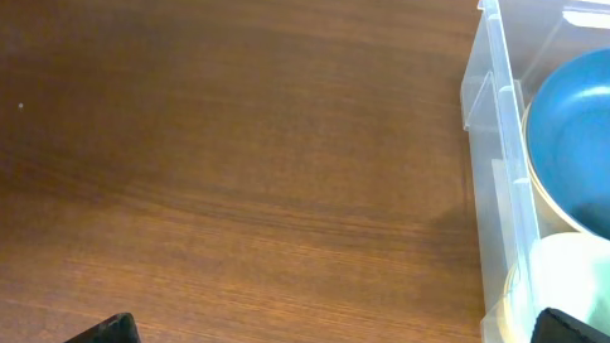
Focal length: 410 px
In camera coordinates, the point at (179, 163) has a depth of 17.1 inches.
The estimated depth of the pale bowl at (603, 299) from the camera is 12.1 inches.
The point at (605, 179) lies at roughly 14.9 inches from the camera.
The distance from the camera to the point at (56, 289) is 14.6 inches.
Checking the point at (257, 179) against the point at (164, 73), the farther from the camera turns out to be the point at (164, 73).
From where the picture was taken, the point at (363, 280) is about 14.3 inches away.
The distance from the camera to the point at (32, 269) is 15.1 inches.
